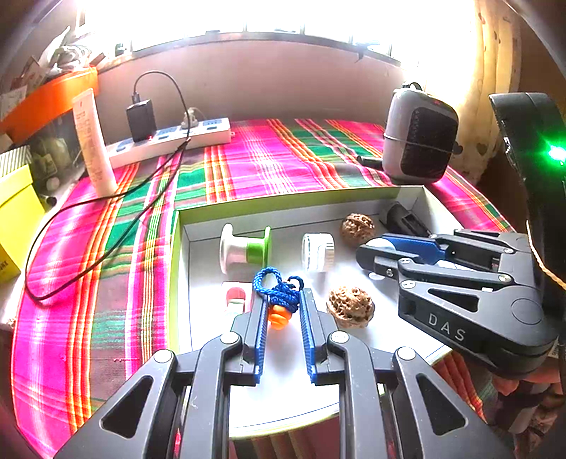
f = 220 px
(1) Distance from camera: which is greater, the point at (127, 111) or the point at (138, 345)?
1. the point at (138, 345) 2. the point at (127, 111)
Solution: 2
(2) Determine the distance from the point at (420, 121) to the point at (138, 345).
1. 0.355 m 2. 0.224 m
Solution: 1
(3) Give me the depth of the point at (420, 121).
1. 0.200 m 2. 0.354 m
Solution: 1
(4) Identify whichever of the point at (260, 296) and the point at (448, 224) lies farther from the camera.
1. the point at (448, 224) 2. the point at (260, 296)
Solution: 1
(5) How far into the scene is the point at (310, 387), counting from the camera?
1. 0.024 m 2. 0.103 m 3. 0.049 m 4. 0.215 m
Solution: 2
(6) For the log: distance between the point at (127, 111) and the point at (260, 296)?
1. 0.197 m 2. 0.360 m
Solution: 2
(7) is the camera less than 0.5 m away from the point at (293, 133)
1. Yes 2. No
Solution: 1
